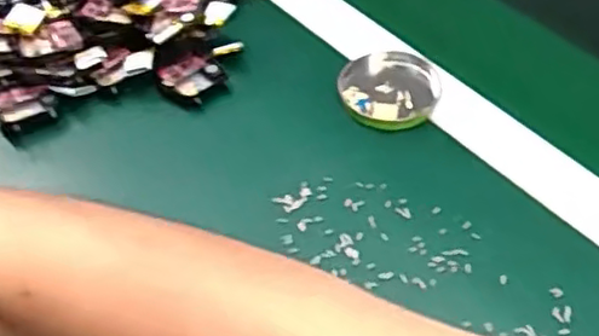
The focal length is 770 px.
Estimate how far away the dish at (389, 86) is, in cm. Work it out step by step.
Edge pixels: (337, 91), (441, 91)
Actual size ≈ 6.8 cm
Size in pixels = 441 - 337 = 104 px
Depth = focal length · actual size / size in pixels = 770 · 6.8 / 104 = 50.3 cm
